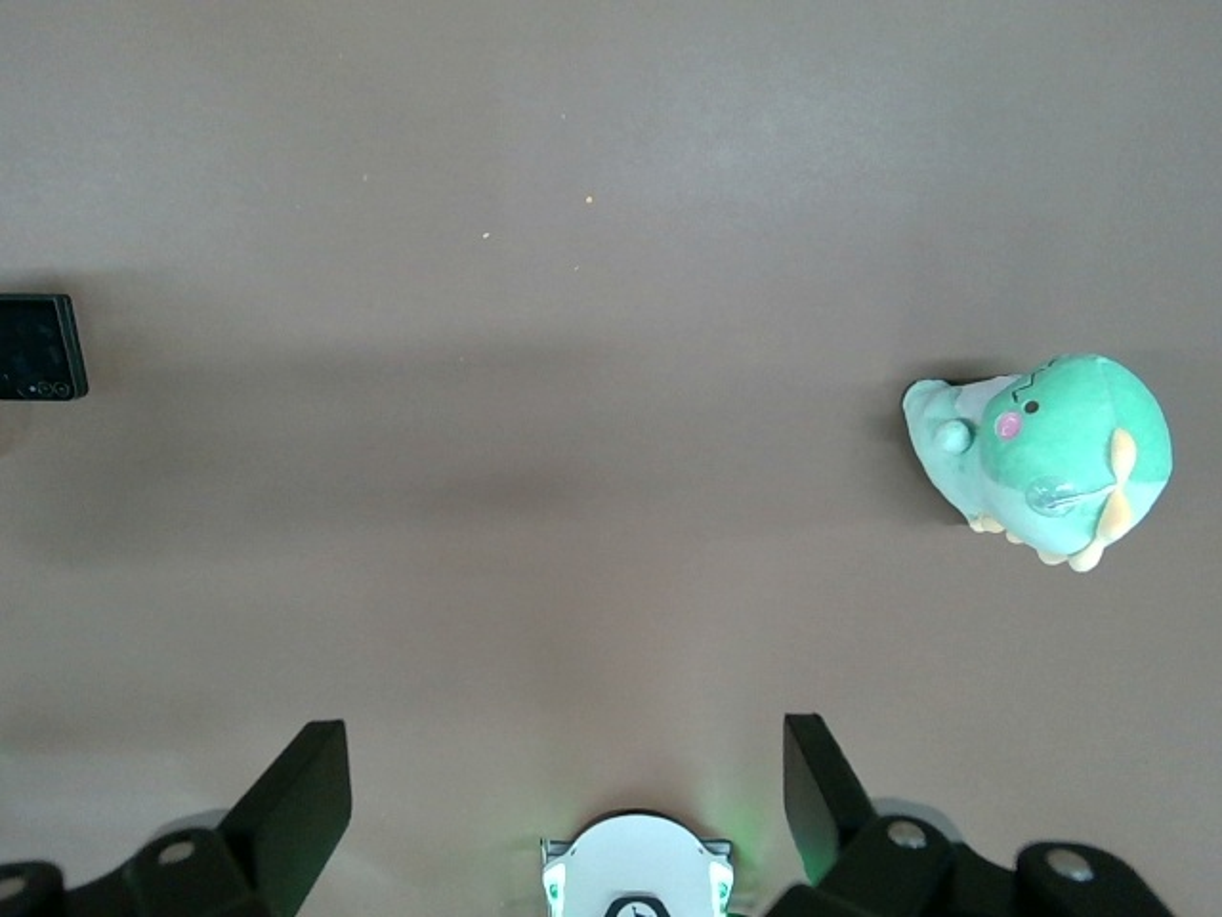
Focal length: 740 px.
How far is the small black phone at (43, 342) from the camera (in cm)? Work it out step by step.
Physical size ≈ 8.5 cm
Edge pixels: (43, 295), (43, 400)
Size in pixels = 400 - 295 = 105 px
Depth = focal length * physical size / size in pixels = 740 * 8.5 / 105 = 59.9 cm
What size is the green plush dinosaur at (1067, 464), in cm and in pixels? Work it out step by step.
Physical size ≈ 15.8 cm
Edge pixels: (939, 487), (1170, 446)
Size in pixels = sqrt((1170 - 939)^2 + (487 - 446)^2) = 235 px
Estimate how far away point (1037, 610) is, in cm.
64.4
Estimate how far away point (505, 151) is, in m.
0.544
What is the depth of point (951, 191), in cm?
54.5
